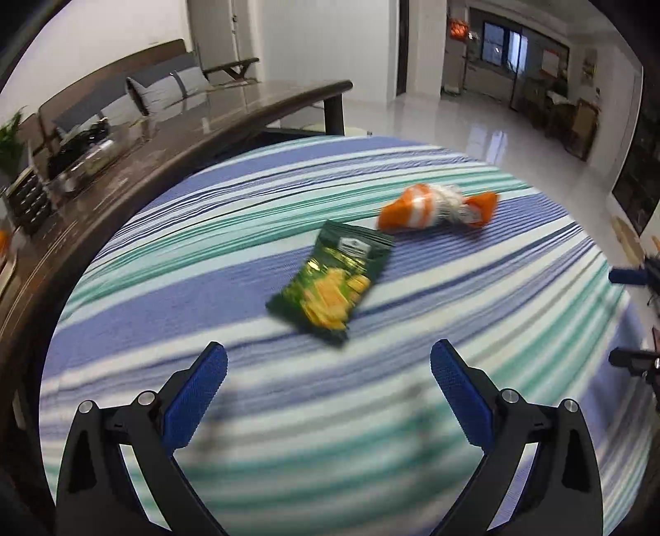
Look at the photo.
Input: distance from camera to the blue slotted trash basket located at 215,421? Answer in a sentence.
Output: I can't spot any blue slotted trash basket.
